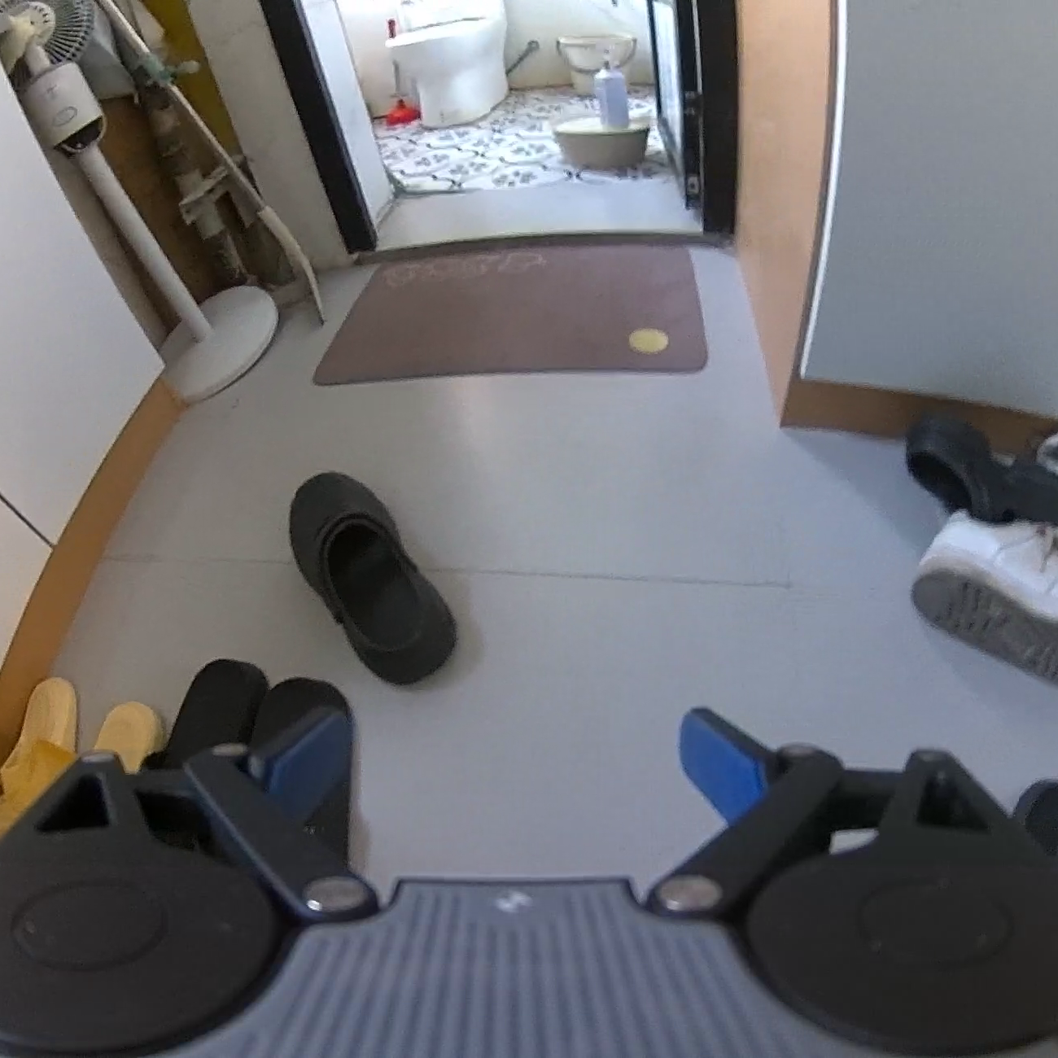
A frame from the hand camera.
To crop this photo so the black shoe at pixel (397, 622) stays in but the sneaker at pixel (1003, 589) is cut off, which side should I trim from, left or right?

right

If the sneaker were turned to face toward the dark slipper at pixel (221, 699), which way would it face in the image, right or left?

left

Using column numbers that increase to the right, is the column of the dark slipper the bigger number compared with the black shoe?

no

